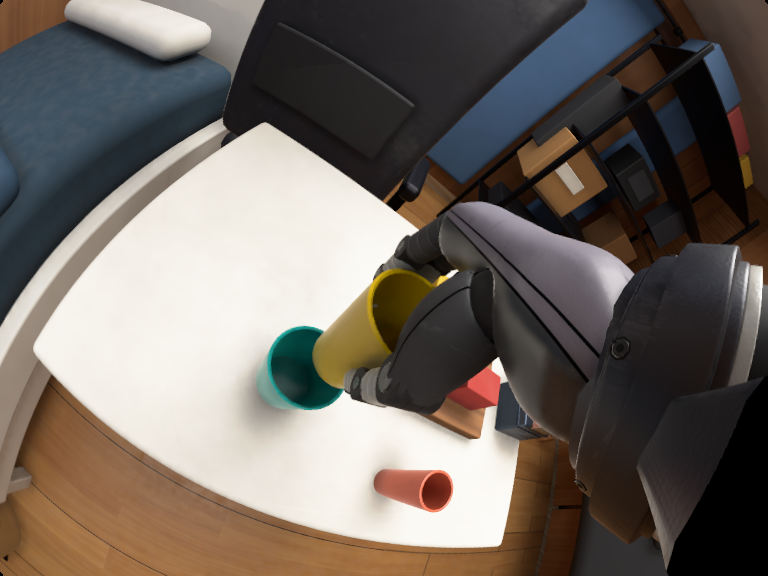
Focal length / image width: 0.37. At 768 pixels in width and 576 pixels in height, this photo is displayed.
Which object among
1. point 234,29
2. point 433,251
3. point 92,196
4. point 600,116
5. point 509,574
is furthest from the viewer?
point 509,574

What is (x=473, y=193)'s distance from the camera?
219.9 centimetres

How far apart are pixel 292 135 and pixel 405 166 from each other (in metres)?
0.259

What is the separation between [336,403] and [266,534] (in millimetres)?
925

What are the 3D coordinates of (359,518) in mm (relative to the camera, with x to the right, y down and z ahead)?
(-27, 257, 248)

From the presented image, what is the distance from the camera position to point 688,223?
41.22 inches

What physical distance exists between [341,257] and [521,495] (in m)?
2.005

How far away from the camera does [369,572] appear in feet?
2.580

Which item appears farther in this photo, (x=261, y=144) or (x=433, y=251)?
(x=261, y=144)

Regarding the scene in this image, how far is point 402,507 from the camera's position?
280 mm

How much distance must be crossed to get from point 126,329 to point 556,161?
150.5 centimetres

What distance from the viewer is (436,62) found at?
372 mm

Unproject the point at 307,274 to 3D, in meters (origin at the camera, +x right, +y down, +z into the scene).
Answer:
(-0.096, -0.017, 0.353)

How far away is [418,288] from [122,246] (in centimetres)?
31.9

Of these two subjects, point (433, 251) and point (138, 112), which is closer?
point (433, 251)

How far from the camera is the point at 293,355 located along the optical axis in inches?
11.06

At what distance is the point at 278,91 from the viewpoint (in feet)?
1.494

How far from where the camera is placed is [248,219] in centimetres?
33.5

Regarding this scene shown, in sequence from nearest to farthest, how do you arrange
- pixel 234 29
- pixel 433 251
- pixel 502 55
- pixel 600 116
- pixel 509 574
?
pixel 433 251
pixel 502 55
pixel 234 29
pixel 600 116
pixel 509 574

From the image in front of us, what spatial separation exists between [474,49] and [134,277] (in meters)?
0.566

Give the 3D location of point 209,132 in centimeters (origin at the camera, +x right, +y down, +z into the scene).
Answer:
(-56.6, -50.4, 71.8)

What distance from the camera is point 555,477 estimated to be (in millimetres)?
1638

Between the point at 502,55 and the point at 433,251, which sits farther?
the point at 502,55
